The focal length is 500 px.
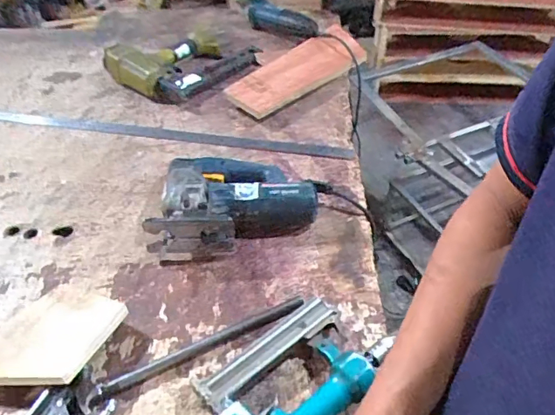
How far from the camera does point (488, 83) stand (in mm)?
2069

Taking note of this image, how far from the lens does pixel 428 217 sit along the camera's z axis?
1.76 meters

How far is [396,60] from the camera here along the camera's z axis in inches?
79.09

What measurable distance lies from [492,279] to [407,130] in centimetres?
130.7

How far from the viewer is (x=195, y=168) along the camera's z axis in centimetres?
81.6

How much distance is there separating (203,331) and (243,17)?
0.87 m

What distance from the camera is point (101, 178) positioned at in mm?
908

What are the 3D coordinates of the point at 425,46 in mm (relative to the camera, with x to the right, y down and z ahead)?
(591, -643, 1986)

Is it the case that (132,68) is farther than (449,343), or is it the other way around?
(132,68)

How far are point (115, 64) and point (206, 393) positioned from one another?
2.638 feet

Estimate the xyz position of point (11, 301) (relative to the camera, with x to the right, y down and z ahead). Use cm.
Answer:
(-38.6, 13.6, 72.2)

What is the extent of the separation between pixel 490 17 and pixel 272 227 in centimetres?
161.7

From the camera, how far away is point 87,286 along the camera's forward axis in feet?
2.39

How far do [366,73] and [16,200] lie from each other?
1.32m

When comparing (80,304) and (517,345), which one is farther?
(80,304)

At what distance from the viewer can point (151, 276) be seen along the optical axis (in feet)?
2.45

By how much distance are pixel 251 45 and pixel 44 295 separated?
73.6 centimetres

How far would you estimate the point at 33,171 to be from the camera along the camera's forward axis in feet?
3.03

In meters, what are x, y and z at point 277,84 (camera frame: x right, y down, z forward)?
(0.001, -0.254, 1.022)

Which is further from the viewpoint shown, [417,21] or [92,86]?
[417,21]

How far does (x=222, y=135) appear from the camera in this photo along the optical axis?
0.98 m

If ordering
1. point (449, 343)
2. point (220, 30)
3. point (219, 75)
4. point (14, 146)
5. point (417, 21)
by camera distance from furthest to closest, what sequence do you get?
point (417, 21), point (220, 30), point (219, 75), point (14, 146), point (449, 343)

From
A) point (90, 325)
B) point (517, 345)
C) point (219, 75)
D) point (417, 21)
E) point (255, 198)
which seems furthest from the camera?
point (417, 21)
